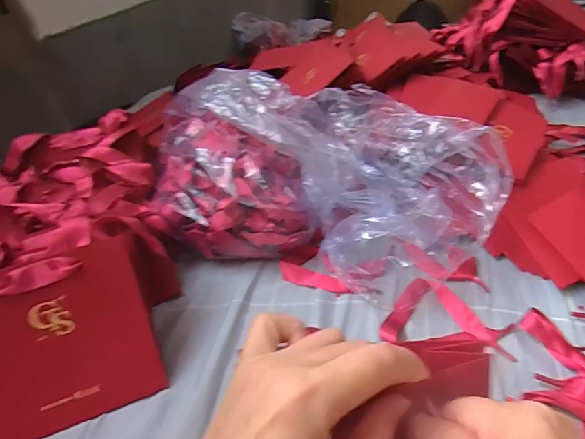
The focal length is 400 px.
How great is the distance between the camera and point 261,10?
1936 mm

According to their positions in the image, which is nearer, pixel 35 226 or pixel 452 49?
pixel 35 226

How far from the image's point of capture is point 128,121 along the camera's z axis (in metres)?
0.576

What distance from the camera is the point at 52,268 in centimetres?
36.7

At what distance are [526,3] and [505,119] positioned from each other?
0.349m

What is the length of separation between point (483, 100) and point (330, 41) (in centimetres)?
28.5

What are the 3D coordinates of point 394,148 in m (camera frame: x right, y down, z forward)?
(0.125, -0.086, 0.468)

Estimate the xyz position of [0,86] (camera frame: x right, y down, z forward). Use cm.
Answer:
(-52.4, -24.5, 82.7)

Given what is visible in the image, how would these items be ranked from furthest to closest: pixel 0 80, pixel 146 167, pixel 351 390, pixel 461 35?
1. pixel 0 80
2. pixel 461 35
3. pixel 146 167
4. pixel 351 390

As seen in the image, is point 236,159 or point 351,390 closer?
point 351,390

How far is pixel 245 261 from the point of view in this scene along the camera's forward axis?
0.492 m

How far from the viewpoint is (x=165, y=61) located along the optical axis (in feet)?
4.586

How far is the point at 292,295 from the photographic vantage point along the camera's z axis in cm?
44.3

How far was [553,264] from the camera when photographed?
373 mm

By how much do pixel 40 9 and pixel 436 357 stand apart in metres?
1.015

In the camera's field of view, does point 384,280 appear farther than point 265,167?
No

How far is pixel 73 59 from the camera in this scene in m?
0.974

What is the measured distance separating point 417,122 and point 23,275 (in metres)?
0.400

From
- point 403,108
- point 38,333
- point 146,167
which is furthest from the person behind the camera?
point 146,167

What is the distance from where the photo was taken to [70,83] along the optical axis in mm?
1002

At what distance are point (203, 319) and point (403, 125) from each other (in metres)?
0.309

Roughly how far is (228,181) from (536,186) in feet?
1.131

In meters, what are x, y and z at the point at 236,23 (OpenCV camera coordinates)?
(-0.209, -0.776, 1.627)
